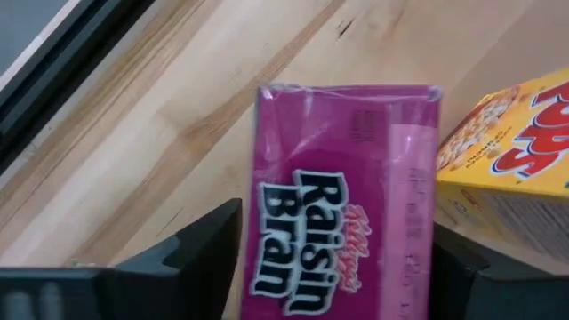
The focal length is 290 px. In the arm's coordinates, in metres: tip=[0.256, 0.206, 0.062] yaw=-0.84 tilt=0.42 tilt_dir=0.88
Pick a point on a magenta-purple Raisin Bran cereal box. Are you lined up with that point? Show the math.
Magenta-purple Raisin Bran cereal box: at (342, 204)
Where the gripper would land: (313, 212)
Gap right in the picture ≈ 0.006 m
Gap up in the picture ≈ 0.007 m
Picture right, in the arm's axes = (cos(yaw), sin(yaw)) = (cos(-0.84), sin(-0.84)) = (0.667, -0.745)
Picture up, in the arm's axes = (-sin(yaw), cos(yaw)) = (0.745, 0.667)
Move = gap right × picture right + gap up × picture up = 0.006 × (0.667, -0.745) + 0.007 × (0.745, 0.667) = (0.009, 0.000) m
New position = tip + move = (0.256, 0.206) + (0.009, 0.000) = (0.265, 0.206) m
Distance to move = √(0.009² + 0.000²) = 0.009 m
Lined up (within 0.02 m)? 0.009 < 0.02, so yes
